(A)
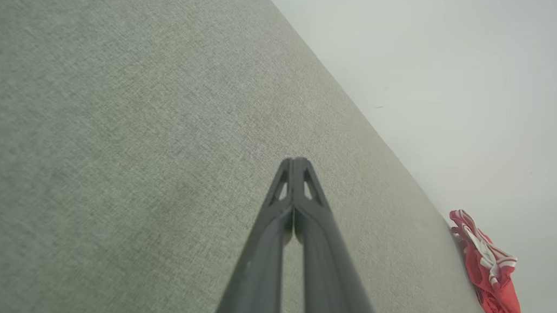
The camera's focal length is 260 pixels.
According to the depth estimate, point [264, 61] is 0.28 metres from the camera.
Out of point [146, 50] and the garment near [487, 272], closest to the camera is point [146, 50].
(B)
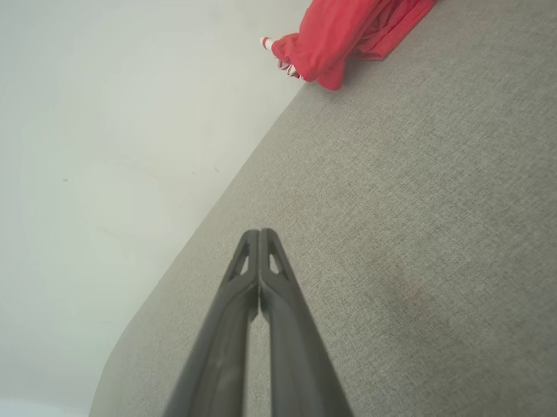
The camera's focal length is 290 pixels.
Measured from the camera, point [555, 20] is 0.17 metres away.
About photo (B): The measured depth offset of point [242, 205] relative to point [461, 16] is 0.17 metres.
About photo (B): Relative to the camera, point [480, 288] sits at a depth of 0.13 metres.
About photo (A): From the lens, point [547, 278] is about 0.83 metres away.
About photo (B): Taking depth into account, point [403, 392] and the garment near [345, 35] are 0.28 metres apart.
